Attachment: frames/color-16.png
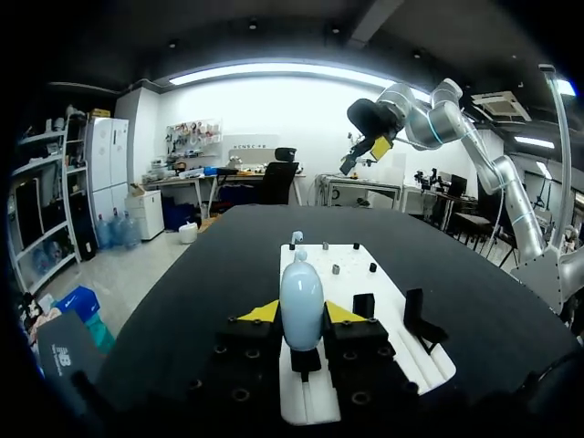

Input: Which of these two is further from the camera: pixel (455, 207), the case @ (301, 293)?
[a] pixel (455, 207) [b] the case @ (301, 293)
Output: [a] pixel (455, 207)
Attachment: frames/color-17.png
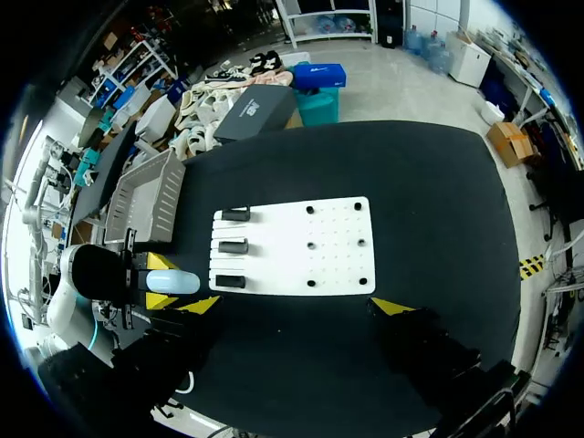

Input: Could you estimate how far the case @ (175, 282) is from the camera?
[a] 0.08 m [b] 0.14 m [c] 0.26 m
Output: [b] 0.14 m
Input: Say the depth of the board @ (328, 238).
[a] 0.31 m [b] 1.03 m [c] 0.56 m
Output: [a] 0.31 m
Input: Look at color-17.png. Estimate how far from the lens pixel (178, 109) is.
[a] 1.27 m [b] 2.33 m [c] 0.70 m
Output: [a] 1.27 m
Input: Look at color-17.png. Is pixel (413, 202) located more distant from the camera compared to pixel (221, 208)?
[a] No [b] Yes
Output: [a] No
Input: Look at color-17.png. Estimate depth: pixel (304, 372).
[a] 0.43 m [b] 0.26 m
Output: [b] 0.26 m
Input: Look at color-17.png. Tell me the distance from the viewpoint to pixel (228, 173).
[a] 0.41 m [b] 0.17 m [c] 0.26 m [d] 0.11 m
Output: [a] 0.41 m
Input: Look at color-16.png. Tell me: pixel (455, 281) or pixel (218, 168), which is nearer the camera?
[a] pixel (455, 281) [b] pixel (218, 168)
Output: [a] pixel (455, 281)
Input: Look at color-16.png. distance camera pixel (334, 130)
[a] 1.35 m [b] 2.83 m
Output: [b] 2.83 m
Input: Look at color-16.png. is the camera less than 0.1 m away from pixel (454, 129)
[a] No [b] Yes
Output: [a] No
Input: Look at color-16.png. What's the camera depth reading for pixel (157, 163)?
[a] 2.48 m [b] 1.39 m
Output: [a] 2.48 m
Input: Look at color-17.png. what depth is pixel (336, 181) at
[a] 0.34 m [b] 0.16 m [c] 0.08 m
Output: [a] 0.34 m
